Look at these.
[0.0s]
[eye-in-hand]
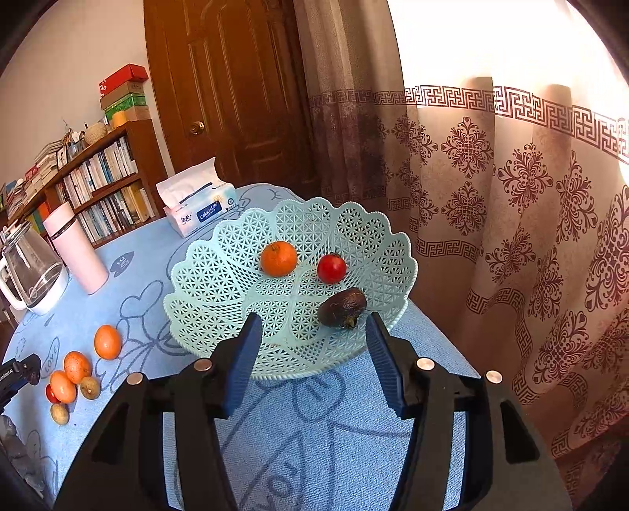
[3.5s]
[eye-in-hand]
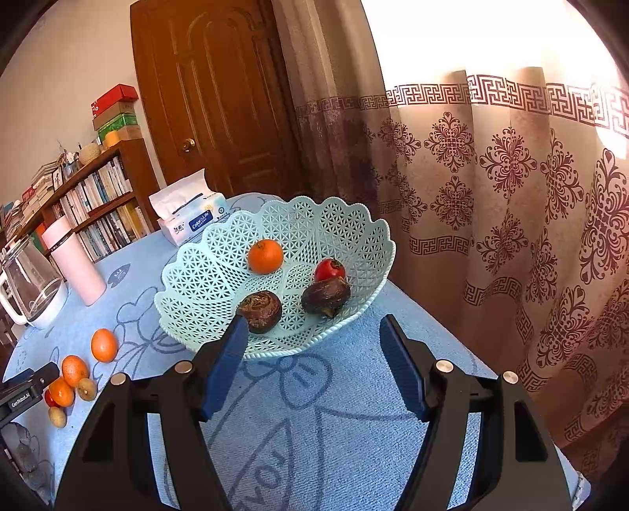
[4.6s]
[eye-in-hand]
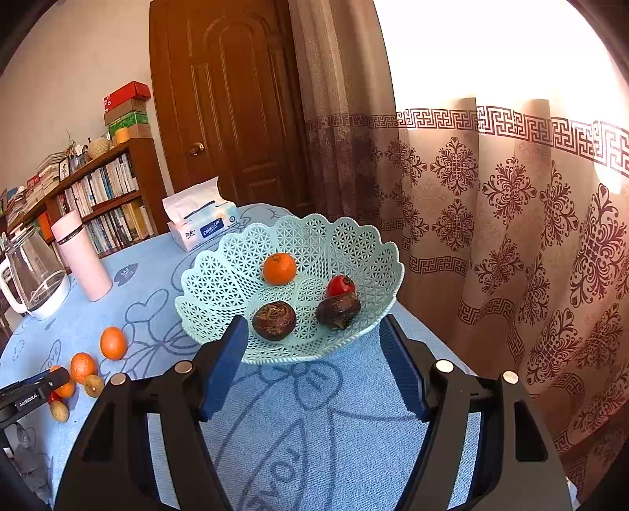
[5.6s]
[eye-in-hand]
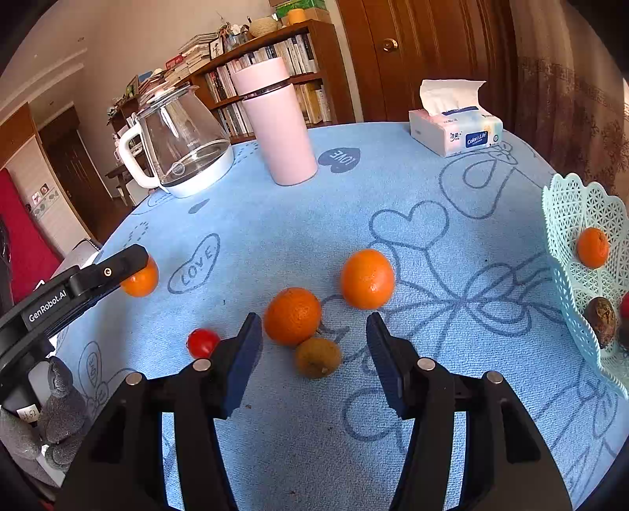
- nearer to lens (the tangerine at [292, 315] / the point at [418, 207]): The tangerine at [292, 315].
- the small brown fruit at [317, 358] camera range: 12.9 cm.
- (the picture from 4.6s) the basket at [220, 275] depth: 26.7 cm.
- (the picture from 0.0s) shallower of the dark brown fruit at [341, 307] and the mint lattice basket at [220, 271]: The dark brown fruit.
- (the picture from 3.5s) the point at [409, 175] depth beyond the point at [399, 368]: 45.2 cm.
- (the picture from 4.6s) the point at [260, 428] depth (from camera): 14.1 cm.
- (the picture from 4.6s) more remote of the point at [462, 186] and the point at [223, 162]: The point at [223, 162].
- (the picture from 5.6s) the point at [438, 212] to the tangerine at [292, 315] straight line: 16.6 cm.
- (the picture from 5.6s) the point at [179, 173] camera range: 33.7 cm.
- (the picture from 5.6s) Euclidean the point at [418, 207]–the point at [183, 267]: 25.5 cm.
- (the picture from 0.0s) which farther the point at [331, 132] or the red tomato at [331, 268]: The point at [331, 132].
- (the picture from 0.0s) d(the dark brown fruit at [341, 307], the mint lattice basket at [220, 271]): 14.2 cm.
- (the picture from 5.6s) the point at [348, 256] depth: 19.9 cm.
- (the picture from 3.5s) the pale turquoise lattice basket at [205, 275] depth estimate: 24.6 cm.
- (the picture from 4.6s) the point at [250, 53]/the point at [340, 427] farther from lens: The point at [250, 53].
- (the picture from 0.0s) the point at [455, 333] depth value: 51.9 cm.
